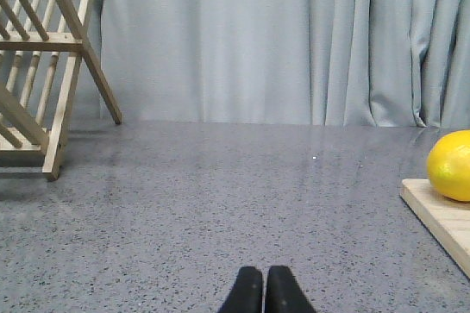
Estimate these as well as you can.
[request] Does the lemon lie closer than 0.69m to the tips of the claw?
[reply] Yes
